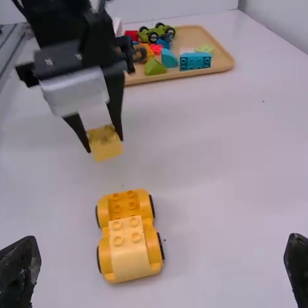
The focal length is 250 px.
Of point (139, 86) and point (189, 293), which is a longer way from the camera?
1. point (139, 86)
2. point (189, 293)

1

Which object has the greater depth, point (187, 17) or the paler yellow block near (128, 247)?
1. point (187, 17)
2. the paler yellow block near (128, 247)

1

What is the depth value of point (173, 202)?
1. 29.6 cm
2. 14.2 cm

1

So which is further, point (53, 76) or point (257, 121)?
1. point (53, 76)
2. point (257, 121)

2

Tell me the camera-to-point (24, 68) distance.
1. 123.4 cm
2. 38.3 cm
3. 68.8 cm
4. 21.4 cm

4

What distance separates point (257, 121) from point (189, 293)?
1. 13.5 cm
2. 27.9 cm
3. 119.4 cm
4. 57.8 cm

2

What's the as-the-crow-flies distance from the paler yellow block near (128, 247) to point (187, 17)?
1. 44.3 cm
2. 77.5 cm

2

